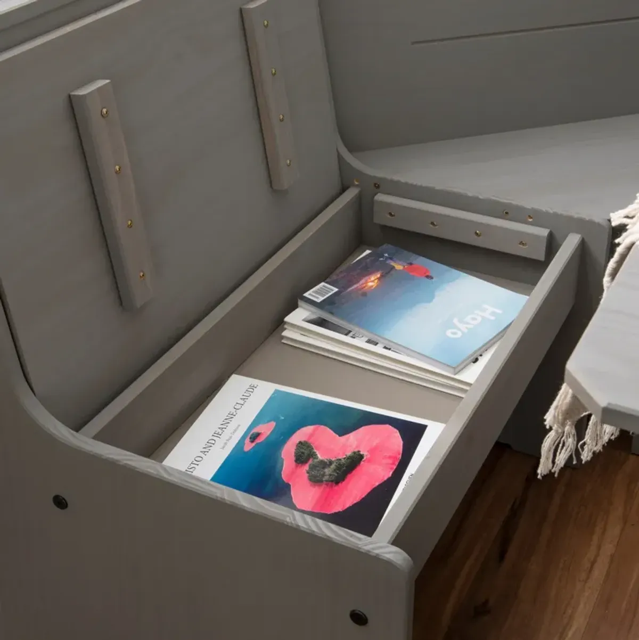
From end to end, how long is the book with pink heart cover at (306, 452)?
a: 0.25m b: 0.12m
a
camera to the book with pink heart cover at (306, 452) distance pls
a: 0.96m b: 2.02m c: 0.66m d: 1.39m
d
